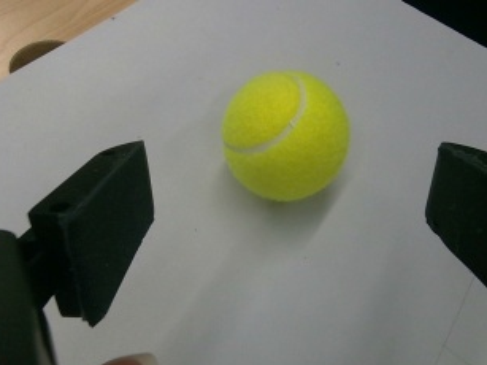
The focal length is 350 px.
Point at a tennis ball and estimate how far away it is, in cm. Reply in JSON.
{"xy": [286, 129], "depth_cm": 15.1}
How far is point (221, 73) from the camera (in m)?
0.243
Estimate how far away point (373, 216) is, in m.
0.206
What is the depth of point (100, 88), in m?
0.223
